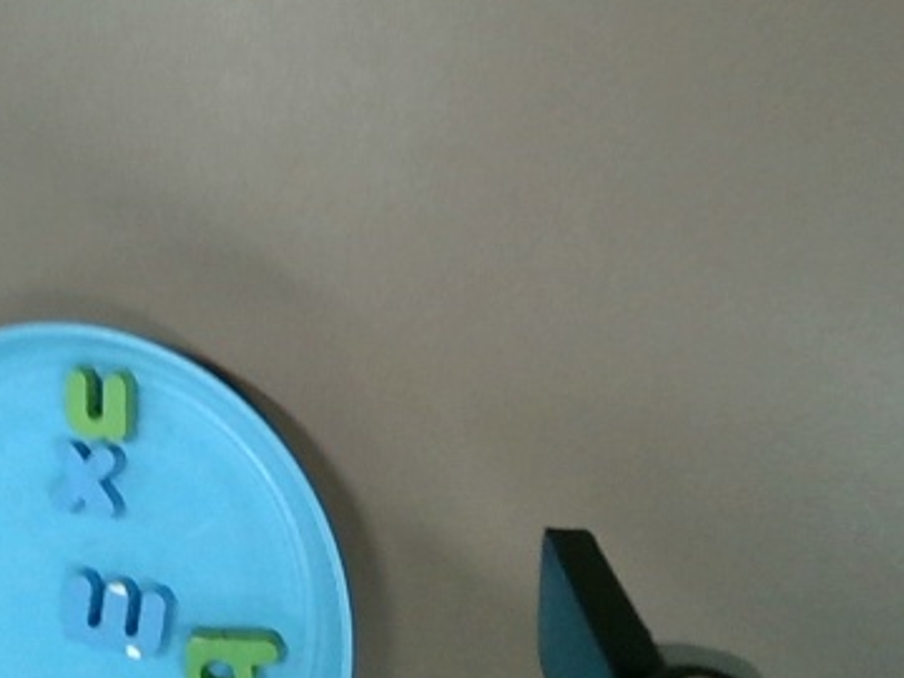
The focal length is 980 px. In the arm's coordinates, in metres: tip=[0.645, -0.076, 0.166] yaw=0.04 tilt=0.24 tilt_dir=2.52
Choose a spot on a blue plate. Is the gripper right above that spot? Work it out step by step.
Blue plate: pixel (159, 656)
Spot straight below the gripper: (381, 423)
Offset right in the picture ≈ -0.079 m
Offset up in the picture ≈ -0.081 m
Picture right, in the arm's axes = (cos(yaw), sin(yaw)) = (cos(0.04), sin(0.04)) = (0.999, 0.040)
Picture up, in the arm's axes = (-sin(yaw), cos(yaw)) = (-0.040, 0.999)
Move = offset right × picture right + offset up × picture up = -0.079 × (0.999, 0.040) + (-0.081) × (-0.040, 0.999) = (-0.076, -0.084) m
New position = tip + move = (0.645, -0.076) + (-0.076, -0.084) = (0.569, -0.160) m
Length of the move = √((-0.076)² + (-0.084)²) = 0.113 m
Lined up (within 0.02 m)? 0.113 ≥ 0.02, so no
